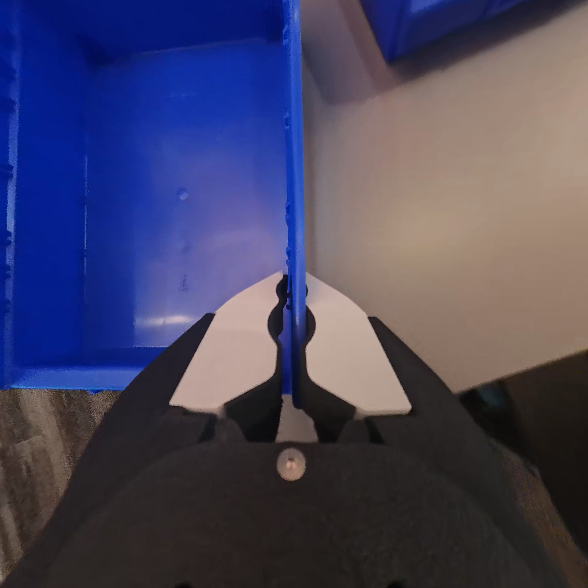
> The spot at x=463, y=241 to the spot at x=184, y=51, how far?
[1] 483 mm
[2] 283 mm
[2]
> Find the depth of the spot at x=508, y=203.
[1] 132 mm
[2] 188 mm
[2]
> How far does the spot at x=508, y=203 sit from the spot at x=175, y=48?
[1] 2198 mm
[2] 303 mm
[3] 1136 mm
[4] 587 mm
[2]
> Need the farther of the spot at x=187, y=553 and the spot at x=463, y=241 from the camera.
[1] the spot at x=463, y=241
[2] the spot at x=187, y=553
[1]
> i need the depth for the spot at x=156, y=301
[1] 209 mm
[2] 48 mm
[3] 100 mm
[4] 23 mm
[1]
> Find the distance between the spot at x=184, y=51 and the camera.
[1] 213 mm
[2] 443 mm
[1]
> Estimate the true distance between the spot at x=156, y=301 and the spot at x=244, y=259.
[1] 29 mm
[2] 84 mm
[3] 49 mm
[2]
